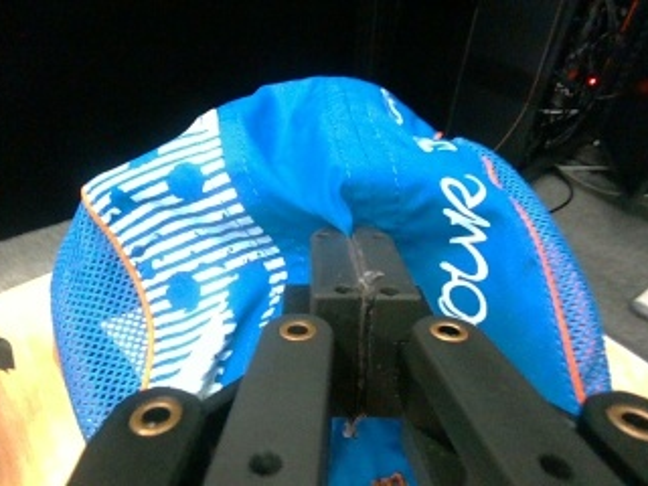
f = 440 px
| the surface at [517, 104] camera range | 1.29 m |
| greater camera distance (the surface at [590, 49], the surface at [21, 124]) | The surface at [590, 49] |
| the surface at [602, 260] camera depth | 1.43 m |
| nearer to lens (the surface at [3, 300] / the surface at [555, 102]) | The surface at [3, 300] |
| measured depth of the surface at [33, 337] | 0.39 m |
